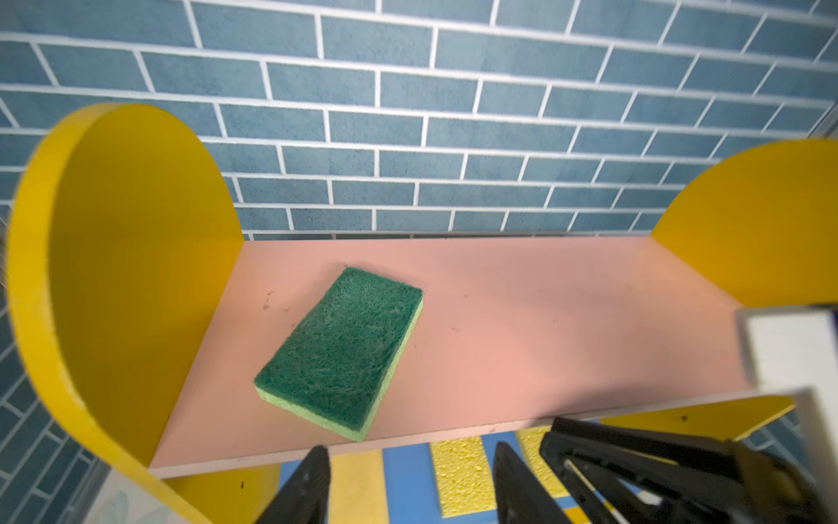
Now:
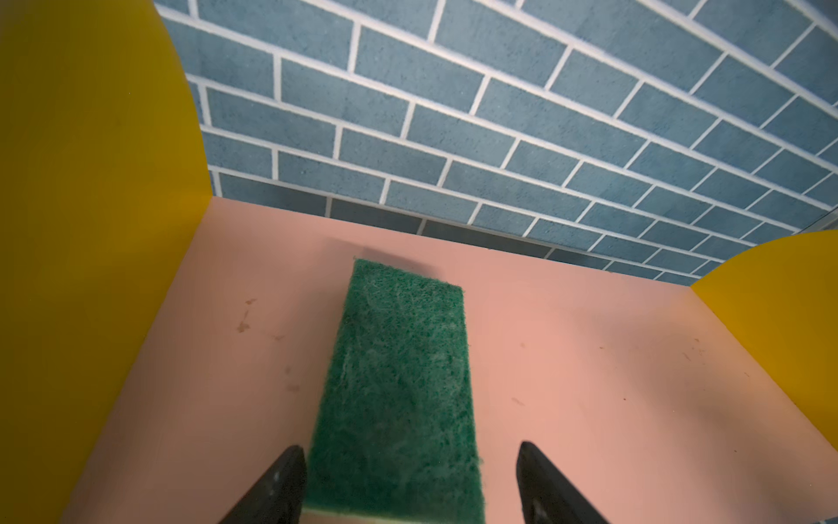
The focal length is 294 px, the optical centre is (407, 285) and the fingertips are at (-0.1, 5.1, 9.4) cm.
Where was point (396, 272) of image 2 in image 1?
[372, 276]
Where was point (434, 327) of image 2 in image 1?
[382, 311]
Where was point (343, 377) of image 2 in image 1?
[304, 327]
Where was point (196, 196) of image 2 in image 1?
[233, 242]
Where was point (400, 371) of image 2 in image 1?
[343, 332]
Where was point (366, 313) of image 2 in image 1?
[338, 298]
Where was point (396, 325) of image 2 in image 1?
[355, 306]
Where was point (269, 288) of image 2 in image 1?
[281, 286]
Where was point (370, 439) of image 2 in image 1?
[306, 362]
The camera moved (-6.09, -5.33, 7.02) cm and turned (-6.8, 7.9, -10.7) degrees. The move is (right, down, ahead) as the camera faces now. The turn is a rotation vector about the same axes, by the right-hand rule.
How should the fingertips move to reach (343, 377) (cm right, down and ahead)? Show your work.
Match in image 1: (304, 327)
Lens distortion: small
Without the rotation = (304, 327) rotated by (6.8, -7.9, 10.7) degrees = (254, 269)
Shift in y = 269 − 377 = -108 px
Pixels from centre = 269 − 285 = -16 px
Depth = (focal length × move down − pixels from centre × move ahead) ÷ shift = (294 × (-5.33) − (-16) × 7.02) ÷ (-108) = (-1567.02 − (-112.32)) ÷ (-108) = -1454.7 ÷ (-108) = 13.5 cm
Right of the camera ≈ -2.9 cm
Down from the camera ≈ 3.9 cm
From the fingertips = (right, down, depth) − fingertips = (-2.9, 3.9, 13.5) − (-0.1, 5.1, 9.4) = (-2.8, -1.2, 4.1) cm
Would closing now pinch that exact spot? no
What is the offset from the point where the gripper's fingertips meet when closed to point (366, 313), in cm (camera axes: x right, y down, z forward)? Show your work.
Match in image 1: (338, 298)
Lens distortion: small
Without the rotation = (338, 298) rotated by (6.8, -7.9, 10.7) degrees = (295, 245)
Shift in x = 295 − 366 = -71 px
Pixels from centre = 295 − 407 = -112 px
Depth = (focal length × move right − pixels from centre × move ahead) ÷ shift = (294 × (-6.09) − (-112) × 7.02) ÷ (-71) = (-1790.46 − (-786.24)) ÷ (-71) = -1004.22 ÷ (-71) = 14.1 cm
Right of the camera = (x − centre x) × depth ÷ focal length = (366 − 407) × 14.1 ÷ 294 = -2.0 cm
Down from the camera = (y − centre y) × depth ÷ focal length = (313 − 285) × 14.1 ÷ 294 = 1.3 cm
From the fingertips = (right, down, depth) − fingertips = (-2.0, 1.3, 14.1) − (-0.1, 5.1, 9.4) = (-1.9, -3.8, 4.7) cm
Would closing now pinch that exact spot? no
